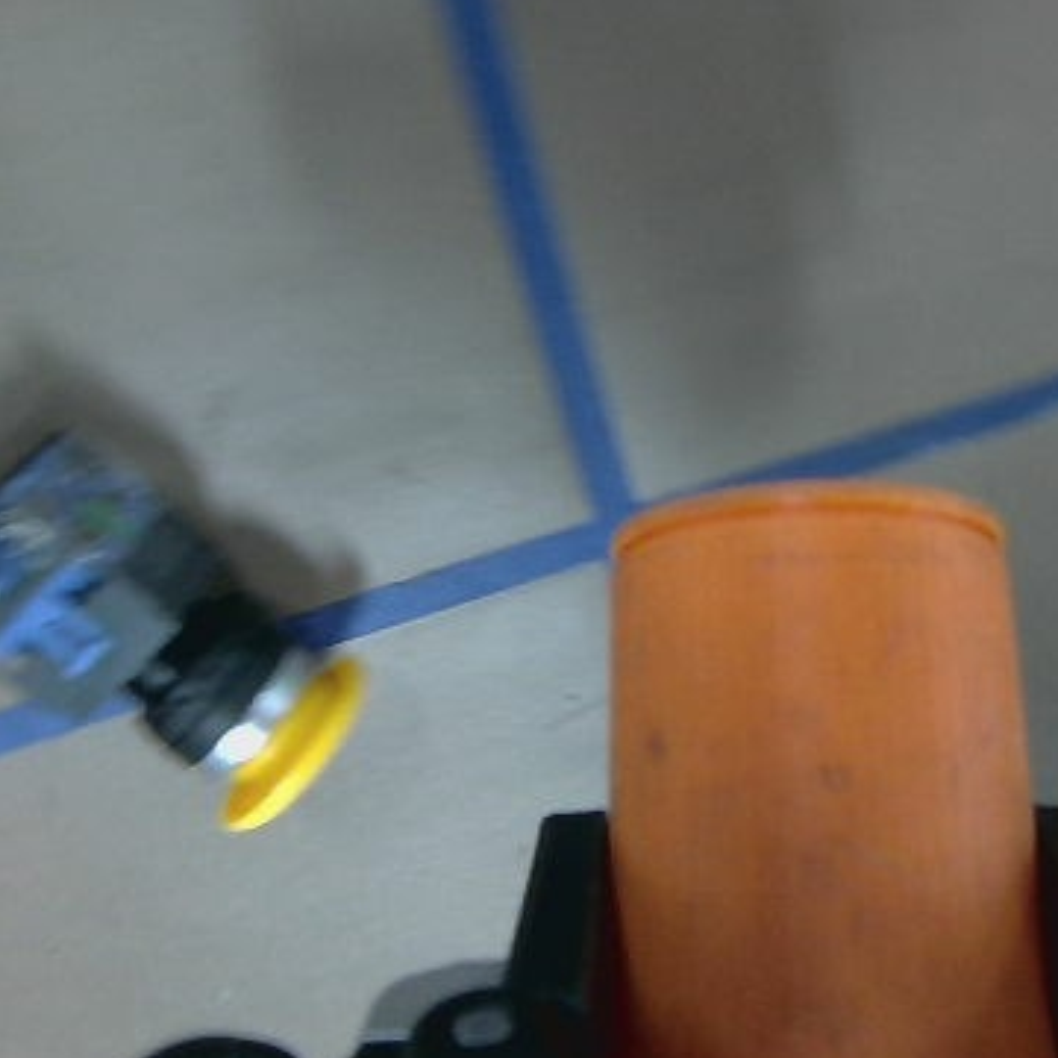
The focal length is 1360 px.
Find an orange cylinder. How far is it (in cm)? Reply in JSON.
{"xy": [821, 818], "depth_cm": 12.8}
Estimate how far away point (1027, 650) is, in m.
0.329
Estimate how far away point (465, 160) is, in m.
0.262
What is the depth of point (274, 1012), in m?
0.324
